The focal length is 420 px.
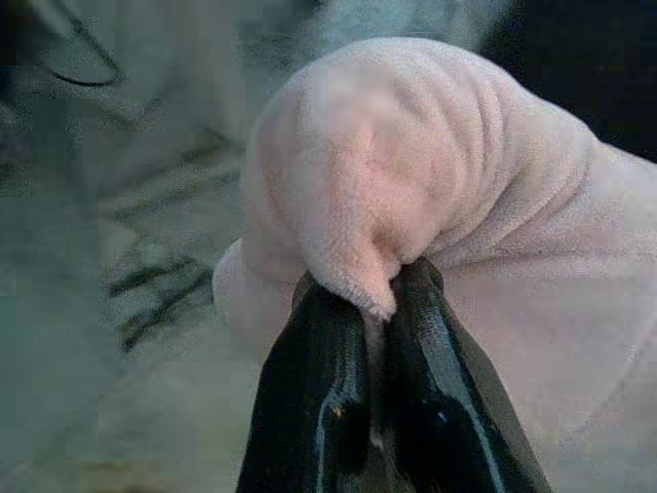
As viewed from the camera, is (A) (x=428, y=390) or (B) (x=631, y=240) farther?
(B) (x=631, y=240)

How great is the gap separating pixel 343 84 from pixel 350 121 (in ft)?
0.037

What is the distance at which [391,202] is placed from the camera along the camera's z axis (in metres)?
0.072

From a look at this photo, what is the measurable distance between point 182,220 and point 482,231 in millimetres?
626

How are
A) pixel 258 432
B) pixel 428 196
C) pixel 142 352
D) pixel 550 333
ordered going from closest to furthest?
pixel 258 432 → pixel 428 196 → pixel 550 333 → pixel 142 352

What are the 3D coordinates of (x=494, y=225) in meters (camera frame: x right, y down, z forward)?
(0.038, -0.004, 0.101)

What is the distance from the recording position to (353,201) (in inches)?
2.68

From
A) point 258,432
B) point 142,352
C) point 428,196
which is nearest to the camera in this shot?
point 258,432

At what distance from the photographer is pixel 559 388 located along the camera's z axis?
0.320 ft

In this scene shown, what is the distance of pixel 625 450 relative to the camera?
9.8 centimetres

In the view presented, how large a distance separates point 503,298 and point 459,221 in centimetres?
2.5

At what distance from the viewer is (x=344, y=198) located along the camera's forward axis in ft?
0.224

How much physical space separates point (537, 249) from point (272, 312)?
0.240ft

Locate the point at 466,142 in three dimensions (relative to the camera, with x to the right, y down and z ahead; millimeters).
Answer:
(27, -20, 86)

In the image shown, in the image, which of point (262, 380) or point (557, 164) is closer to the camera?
point (262, 380)

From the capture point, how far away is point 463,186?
0.286 ft

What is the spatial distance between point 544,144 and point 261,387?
0.281 ft

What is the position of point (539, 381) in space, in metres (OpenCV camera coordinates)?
(0.048, 0.033, 0.098)

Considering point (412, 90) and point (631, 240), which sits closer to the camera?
point (412, 90)

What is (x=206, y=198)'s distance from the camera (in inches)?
26.41

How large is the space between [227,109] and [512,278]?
521 mm

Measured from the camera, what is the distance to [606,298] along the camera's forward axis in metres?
0.102

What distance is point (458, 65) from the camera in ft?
0.297
